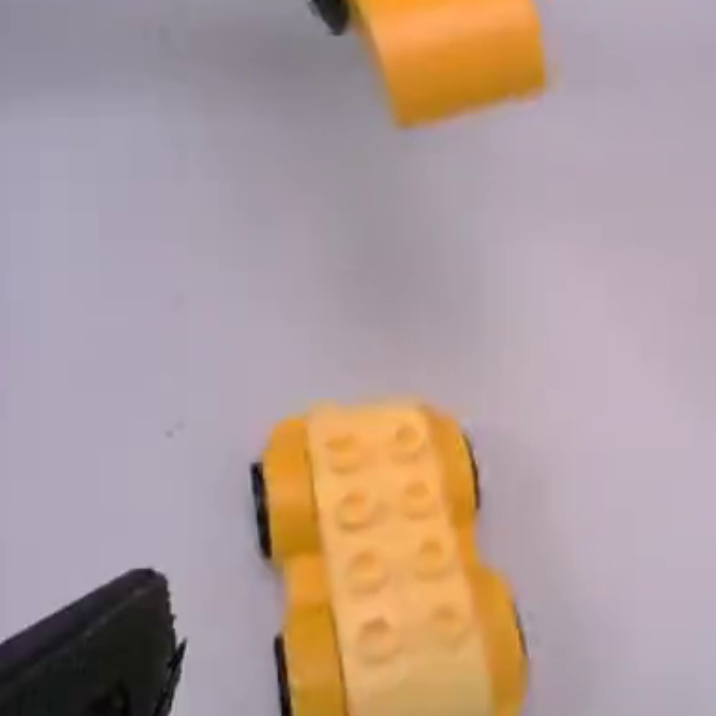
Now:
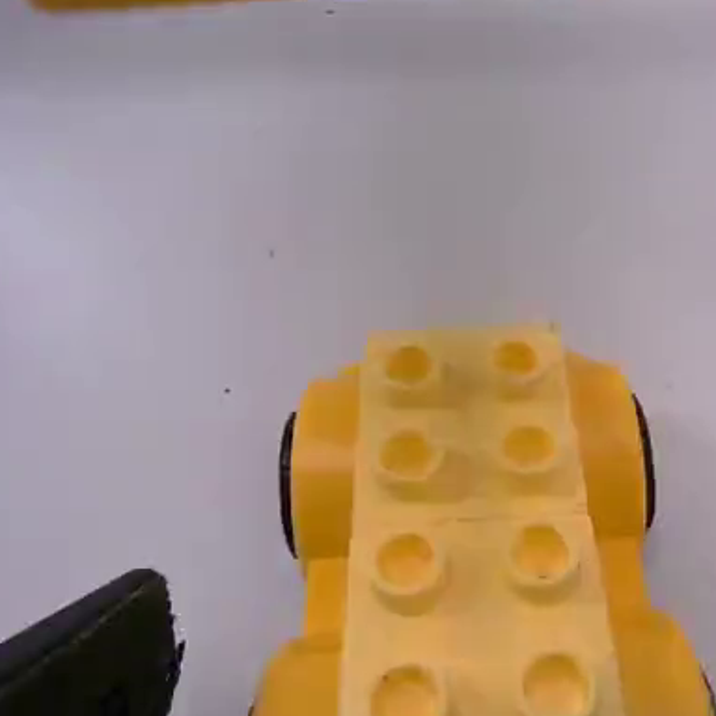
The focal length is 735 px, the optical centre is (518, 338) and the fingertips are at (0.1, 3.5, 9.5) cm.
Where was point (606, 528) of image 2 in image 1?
[456, 524]
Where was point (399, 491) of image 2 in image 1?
[353, 528]
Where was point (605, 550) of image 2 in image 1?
[457, 540]
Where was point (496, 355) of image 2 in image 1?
[395, 437]
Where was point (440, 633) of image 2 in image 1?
[387, 602]
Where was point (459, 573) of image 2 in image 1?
[391, 572]
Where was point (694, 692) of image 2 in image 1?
[507, 613]
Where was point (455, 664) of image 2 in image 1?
[397, 616]
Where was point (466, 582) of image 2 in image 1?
[395, 576]
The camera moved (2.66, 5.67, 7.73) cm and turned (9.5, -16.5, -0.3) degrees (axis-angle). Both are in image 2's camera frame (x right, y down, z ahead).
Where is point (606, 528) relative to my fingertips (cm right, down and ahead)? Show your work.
Same point in image 1: (456, 524)
Lens distortion: small
Without the rotation = (456, 524) rotated by (-9.5, 16.5, 0.3) degrees = (672, 666)
Disparity in y = 666 - 528 = 138 px
Pixels from centre = 666 - 338 = 328 px
Depth = (focal length × move down - pixels from centre × move ahead) / disparity = (735 × 5.67 - 328 × 7.73) / 138 = (4167.45 - 2535.44) / 138 = 1632.01 / 138 = 11.8 cm
Right of the camera = (x - centre x) × depth / focal length = (606 - 518) × 11.8 / 735 = 1.4 cm
Down from the camera = (y - centre y) × depth / focal length = (528 - 338) × 11.8 / 735 = 3.1 cm
Offset = (right, down, depth) - fingertips = (1.4, 3.1, 11.8) - (0.1, 3.5, 9.5) = (1.3, -0.4, 2.3) cm
If I closed now, would that point be between the fingertips? no
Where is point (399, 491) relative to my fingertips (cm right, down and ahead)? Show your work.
Same point in image 1: (353, 528)
Lens distortion: small
Without the rotation = (353, 528) rotated by (-9.5, 16.5, 0.3) degrees = (563, 659)
Disparity in y = 659 - 491 = 168 px
Pixels from centre = 659 - 338 = 321 px
Depth = (focal length × move down - pixels from centre × move ahead) / disparity = (735 × 5.67 - 321 × 7.73) / 168 = (4167.45 - 2481.33) / 168 = 1686.12 / 168 = 10.0 cm
Right of the camera = (x - centre x) × depth / focal length = (399 - 518) × 10.0 / 735 = -1.6 cm
Down from the camera = (y - centre y) × depth / focal length = (491 - 338) × 10.0 / 735 = 2.1 cm
Offset = (right, down, depth) - fingertips = (-1.6, 2.1, 10.0) - (0.1, 3.5, 9.5) = (-1.7, -1.4, 0.5) cm
If I closed now, would that point be between the fingertips? maybe
